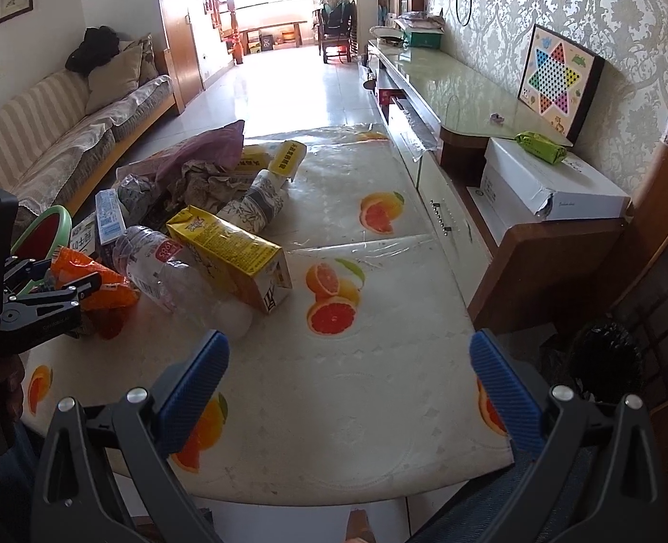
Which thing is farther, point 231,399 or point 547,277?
point 547,277

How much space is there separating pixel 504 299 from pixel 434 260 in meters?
0.347

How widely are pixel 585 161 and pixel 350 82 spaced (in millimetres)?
2011

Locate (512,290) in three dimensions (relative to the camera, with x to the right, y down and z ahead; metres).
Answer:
(0.342, 0.042, 0.491)

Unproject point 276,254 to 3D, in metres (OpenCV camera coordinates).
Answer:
(-0.045, -0.013, 0.226)

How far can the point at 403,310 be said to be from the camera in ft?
0.808

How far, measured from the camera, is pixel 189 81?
198.6 centimetres

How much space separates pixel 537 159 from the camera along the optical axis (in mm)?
470

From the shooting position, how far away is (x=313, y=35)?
3.489 metres

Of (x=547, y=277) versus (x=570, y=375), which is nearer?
(x=570, y=375)

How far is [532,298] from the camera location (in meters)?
0.526

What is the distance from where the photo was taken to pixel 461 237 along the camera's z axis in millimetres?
614

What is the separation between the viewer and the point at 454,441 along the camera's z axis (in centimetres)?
17.2

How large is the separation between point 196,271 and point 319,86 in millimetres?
2236

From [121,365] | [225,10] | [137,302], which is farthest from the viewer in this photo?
[225,10]

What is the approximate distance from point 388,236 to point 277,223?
125 millimetres

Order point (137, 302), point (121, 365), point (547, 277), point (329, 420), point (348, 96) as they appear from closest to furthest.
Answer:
point (329, 420)
point (121, 365)
point (137, 302)
point (547, 277)
point (348, 96)

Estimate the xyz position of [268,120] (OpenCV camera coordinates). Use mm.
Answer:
(-410, -900, 1584)

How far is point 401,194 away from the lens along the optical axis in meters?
0.341

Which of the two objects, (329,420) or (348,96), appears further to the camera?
(348,96)

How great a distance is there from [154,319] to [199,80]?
2.904m

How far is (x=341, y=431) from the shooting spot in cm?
18.8

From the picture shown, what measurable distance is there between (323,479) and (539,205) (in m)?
0.488
